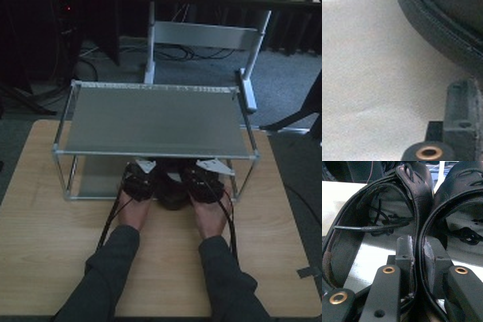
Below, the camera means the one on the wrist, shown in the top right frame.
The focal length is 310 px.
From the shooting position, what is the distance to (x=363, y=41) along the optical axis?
206mm

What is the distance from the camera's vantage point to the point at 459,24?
0.408 ft

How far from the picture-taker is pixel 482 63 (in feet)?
0.372

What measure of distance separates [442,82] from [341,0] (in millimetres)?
107

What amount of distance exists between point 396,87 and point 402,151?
41mm

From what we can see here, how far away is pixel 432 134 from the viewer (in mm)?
90

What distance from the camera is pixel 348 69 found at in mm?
192

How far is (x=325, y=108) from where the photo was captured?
0.574 feet

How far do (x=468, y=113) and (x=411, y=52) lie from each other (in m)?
0.113

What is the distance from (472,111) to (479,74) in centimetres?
3.6

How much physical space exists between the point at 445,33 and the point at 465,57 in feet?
0.041

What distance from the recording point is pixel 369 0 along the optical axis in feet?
0.766

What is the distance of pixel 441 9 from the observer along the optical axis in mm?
131

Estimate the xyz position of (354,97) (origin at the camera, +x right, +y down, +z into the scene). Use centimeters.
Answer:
(-2.6, 1.0, 17.8)

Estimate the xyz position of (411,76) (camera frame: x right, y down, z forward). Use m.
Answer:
(0.006, -0.002, 0.182)

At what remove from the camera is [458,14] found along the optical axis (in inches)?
4.89

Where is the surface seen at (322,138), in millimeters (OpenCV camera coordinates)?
(-39, 29, 163)
